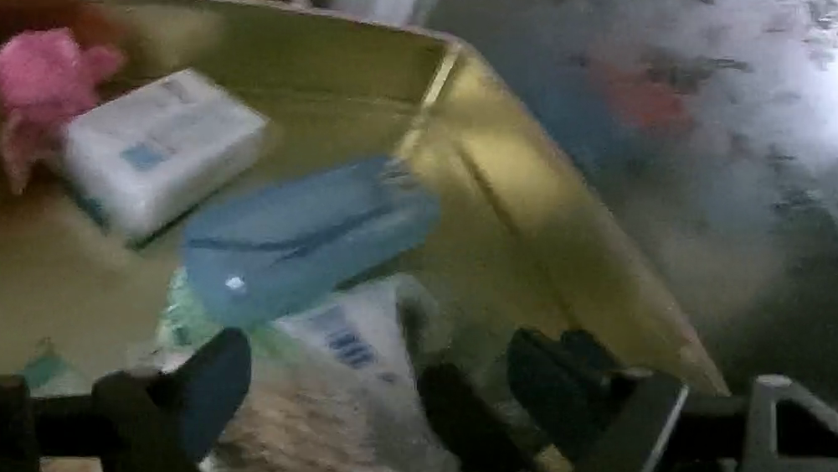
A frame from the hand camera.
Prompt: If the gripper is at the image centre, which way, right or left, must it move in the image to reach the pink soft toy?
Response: left

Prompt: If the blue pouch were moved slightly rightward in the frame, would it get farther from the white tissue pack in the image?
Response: yes

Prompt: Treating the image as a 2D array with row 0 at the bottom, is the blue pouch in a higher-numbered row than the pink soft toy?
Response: no

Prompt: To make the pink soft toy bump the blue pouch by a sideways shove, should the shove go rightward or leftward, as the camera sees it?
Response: rightward

